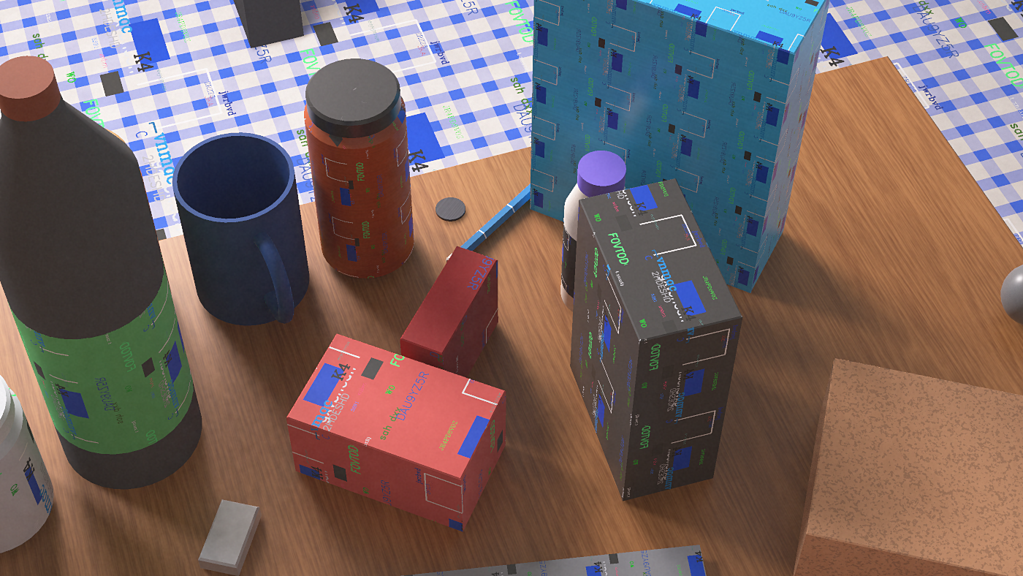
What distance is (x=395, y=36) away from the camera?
2580 millimetres

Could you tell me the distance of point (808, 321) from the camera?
1119 mm

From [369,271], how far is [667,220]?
0.255 meters

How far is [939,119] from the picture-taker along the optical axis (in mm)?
2473

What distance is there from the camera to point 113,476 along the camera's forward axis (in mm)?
1024

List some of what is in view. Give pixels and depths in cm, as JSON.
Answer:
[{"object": "box", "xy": [398, 431], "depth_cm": 99.1}]

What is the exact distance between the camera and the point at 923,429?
38.91 inches

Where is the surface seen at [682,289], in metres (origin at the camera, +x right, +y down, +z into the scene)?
(0.095, 0.001, 0.924)

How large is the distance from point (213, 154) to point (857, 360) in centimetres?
44.3

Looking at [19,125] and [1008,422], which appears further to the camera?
[1008,422]

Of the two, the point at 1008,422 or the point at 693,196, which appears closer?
the point at 1008,422

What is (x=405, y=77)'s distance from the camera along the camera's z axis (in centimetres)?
252.4

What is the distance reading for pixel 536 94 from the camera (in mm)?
1089

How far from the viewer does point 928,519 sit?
95.0cm

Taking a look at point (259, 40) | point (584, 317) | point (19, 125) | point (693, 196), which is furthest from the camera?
point (259, 40)

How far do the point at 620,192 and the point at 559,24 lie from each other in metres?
0.130

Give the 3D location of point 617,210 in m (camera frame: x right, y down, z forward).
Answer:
(0.061, -0.045, 0.960)

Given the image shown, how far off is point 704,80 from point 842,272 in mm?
210
